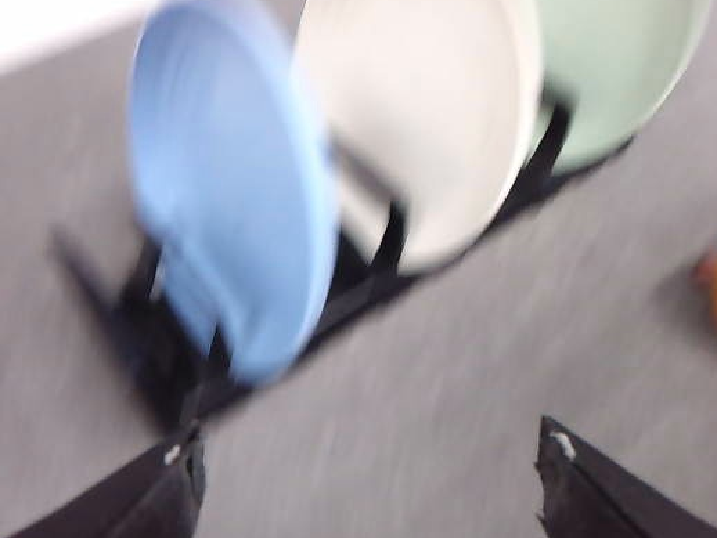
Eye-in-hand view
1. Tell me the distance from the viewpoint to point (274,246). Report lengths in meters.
0.358
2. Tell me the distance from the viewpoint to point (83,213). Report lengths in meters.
0.501
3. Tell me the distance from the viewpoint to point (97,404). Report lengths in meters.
0.389
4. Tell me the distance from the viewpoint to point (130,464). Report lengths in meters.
0.105
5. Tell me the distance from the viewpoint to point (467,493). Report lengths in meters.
0.338
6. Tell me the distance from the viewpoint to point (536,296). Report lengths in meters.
0.419
